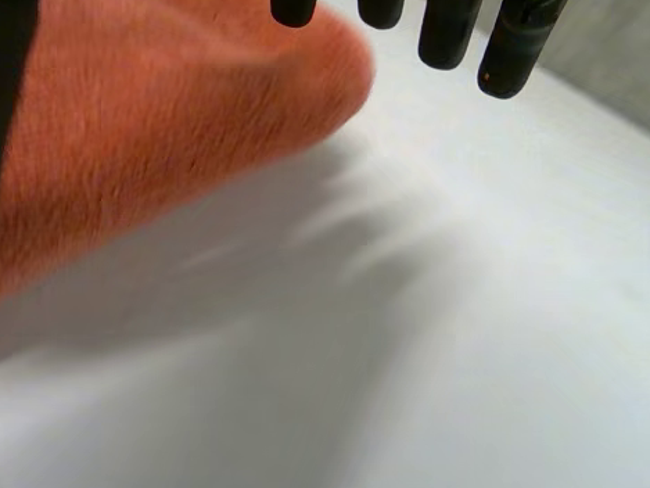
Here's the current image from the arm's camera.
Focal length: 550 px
- What's the range from the camera to the spot at x=610, y=28? Report lengths in centimetres. Just the number.
= 55.7
- What's the z-distance of the spot at x=599, y=64 from the camera? Report lengths in centimetres. Just the number.
= 57.2
- At what distance from the camera does the spot at x=541, y=67 appear? Report lengths in centimetres. Just the number.
= 60.6
- Work out how far the spot at x=593, y=0 is from the camera's viewpoint. Report lengths in centimetres. Just the number.
= 55.9
- Depth of the spot at x=636, y=63 from the viewer? Report lengths in centimetres. Just the number.
= 55.2
- how far between the spot at x=541, y=67 and the spot at x=593, y=0
Report lengths in centimetres. Just the number.
= 7.8
